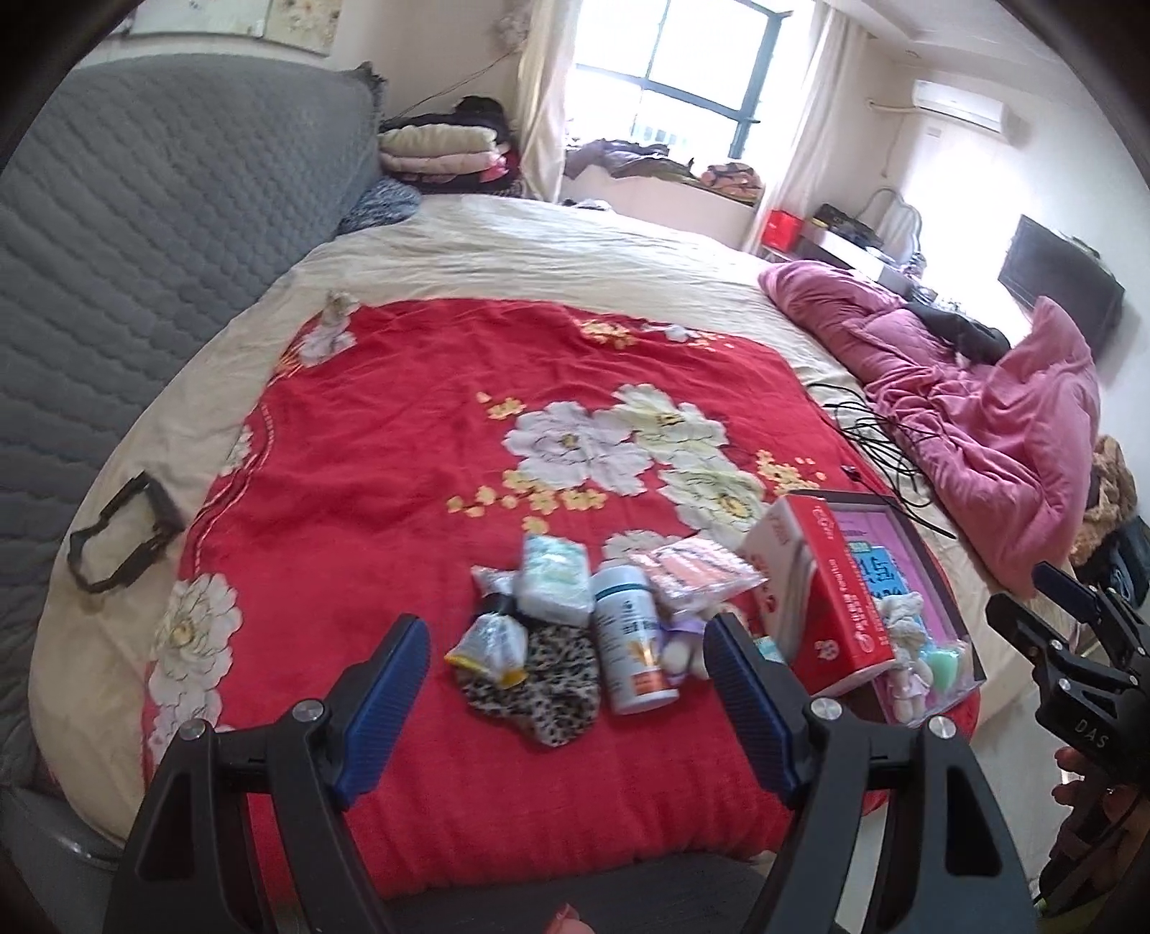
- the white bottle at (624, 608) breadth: 46 mm
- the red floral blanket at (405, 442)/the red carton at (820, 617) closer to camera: the red carton
